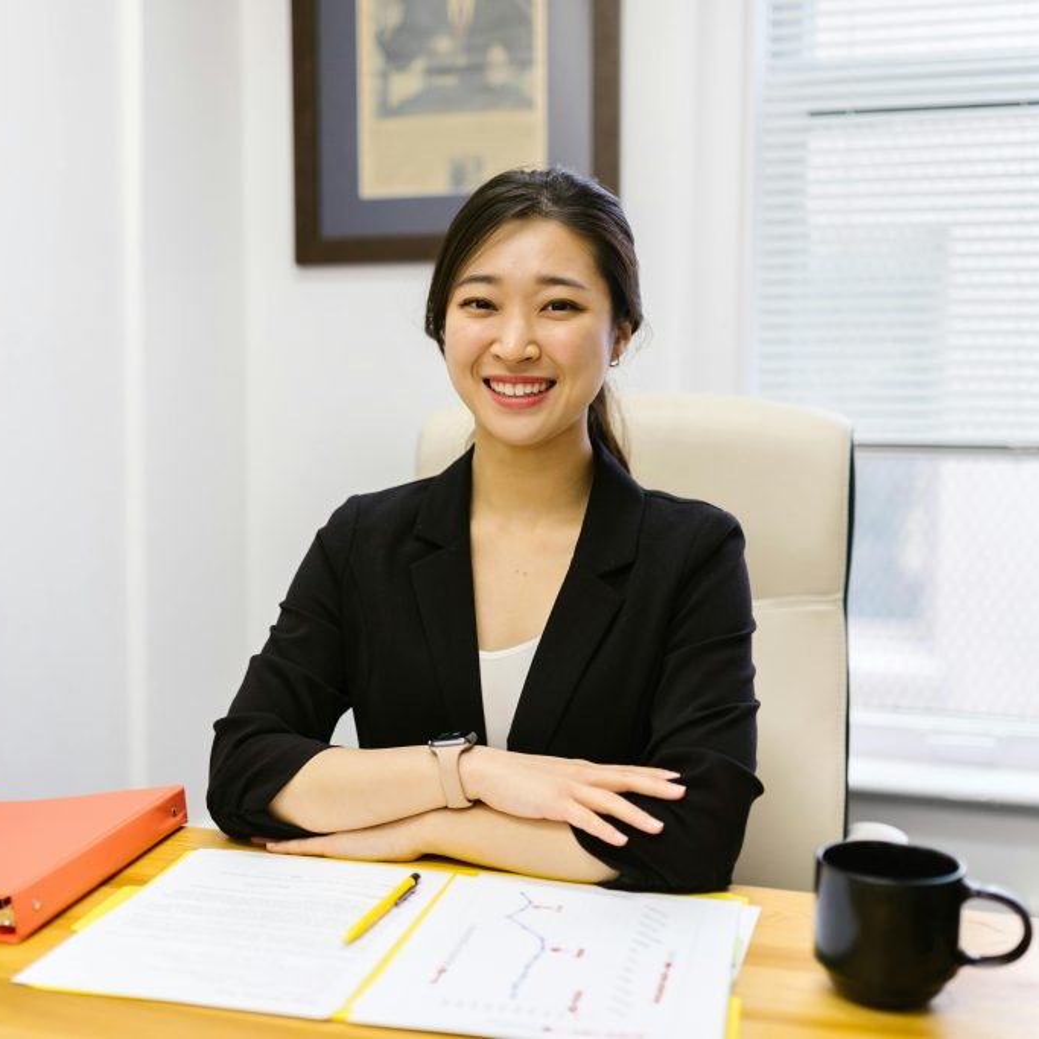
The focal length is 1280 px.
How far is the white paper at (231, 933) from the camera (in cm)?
84.6
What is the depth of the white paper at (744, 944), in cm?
87.8
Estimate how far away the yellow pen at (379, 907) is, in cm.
89.0
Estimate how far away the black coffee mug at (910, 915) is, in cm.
74.4
